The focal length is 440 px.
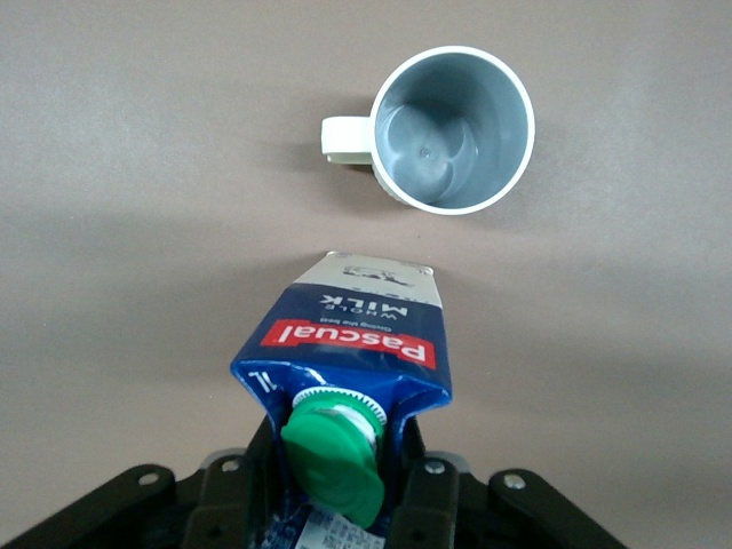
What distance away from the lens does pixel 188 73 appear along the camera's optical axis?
0.302 m

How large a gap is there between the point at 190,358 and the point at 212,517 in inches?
10.53

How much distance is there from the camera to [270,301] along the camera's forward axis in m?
0.328

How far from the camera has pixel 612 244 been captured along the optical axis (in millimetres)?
324

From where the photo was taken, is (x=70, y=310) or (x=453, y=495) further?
(x=70, y=310)

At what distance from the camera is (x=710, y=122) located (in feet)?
1.021

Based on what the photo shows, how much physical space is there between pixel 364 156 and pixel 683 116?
0.782 feet

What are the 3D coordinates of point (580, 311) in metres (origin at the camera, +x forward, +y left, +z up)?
(0.332, -0.159, -0.024)

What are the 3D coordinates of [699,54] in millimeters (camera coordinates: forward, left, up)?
(304, -228, 155)

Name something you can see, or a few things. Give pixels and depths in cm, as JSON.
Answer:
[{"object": "green cap", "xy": [334, 462], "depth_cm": 11.8}]

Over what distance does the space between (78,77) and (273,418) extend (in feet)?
0.991

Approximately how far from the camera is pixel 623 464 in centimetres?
35.4

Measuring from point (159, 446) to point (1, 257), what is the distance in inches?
7.14

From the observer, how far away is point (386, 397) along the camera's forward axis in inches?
4.77

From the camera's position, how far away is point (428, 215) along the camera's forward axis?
1.046 feet

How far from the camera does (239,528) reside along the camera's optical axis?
85 millimetres

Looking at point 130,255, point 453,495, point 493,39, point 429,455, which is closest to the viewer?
point 453,495

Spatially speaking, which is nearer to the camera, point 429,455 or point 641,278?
point 429,455
